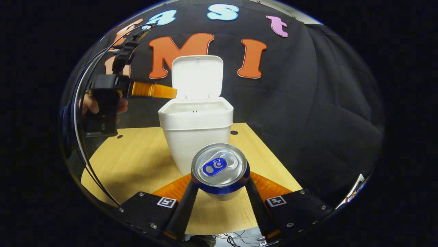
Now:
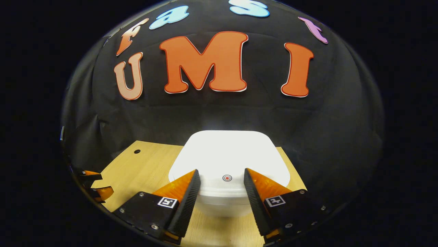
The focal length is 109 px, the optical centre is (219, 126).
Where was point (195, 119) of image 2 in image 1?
hidden
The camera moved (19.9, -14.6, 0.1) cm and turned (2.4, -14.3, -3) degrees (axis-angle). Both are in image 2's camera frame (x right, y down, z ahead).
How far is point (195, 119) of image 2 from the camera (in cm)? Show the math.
Same point in image 1: hidden, so can't triangulate
Depth by eye ≈ 52.3 cm
